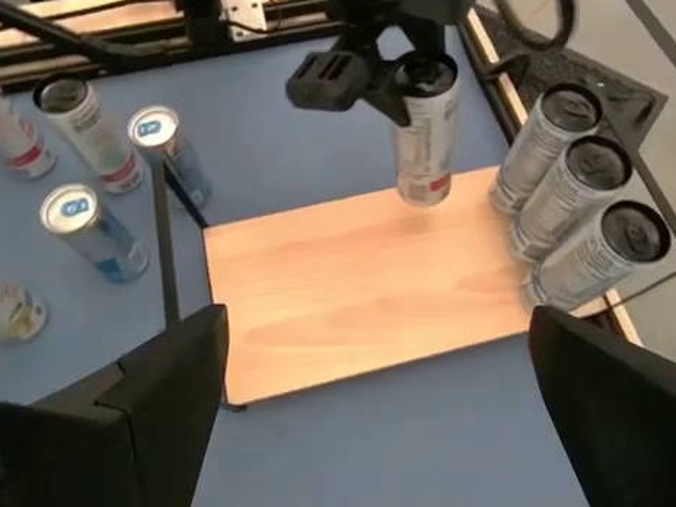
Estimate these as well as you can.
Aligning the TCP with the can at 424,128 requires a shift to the right.
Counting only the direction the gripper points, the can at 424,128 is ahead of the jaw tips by 0.31 m.
